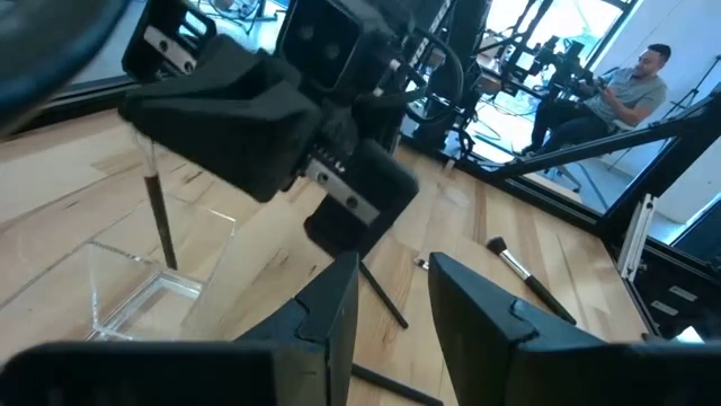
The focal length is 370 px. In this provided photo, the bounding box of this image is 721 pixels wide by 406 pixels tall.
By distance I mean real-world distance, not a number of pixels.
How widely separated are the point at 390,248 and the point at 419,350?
5.01 inches

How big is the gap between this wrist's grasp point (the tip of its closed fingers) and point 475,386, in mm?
42

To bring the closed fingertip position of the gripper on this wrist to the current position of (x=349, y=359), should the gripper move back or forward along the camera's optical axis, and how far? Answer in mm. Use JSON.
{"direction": "back", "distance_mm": 23}

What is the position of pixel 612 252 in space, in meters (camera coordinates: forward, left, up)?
(0.633, -0.437, -0.080)

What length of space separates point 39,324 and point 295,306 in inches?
10.08

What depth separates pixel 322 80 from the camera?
8.03 inches

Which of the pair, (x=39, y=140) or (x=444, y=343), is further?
(x=39, y=140)

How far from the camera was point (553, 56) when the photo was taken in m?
1.945

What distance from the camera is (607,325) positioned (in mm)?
455

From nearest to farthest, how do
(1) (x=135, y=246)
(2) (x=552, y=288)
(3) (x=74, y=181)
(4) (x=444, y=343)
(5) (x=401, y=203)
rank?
(4) (x=444, y=343)
(5) (x=401, y=203)
(1) (x=135, y=246)
(3) (x=74, y=181)
(2) (x=552, y=288)

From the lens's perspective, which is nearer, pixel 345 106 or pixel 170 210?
pixel 345 106

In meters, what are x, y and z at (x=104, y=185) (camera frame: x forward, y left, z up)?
(0.340, 0.243, 0.020)

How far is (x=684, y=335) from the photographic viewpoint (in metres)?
0.690

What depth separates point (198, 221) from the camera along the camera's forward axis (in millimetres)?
348

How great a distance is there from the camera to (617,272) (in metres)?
0.585

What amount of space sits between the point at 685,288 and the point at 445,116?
1.753 ft

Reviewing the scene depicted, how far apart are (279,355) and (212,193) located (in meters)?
0.381

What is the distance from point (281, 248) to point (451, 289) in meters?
0.292

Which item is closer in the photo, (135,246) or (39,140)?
(135,246)

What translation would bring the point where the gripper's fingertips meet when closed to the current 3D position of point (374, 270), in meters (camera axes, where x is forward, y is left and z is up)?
(0.273, -0.002, -0.047)

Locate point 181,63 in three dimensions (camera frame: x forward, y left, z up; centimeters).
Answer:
(19.5, 9.7, 7.7)

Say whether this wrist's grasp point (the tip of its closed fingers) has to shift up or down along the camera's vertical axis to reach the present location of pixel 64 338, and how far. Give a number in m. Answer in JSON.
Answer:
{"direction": "down", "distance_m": 0.067}

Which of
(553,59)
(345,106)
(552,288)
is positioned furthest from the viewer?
(553,59)

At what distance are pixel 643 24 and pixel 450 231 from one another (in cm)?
367.0

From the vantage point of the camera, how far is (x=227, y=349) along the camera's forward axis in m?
0.035

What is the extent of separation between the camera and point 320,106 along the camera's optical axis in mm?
207

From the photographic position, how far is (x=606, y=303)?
494 mm
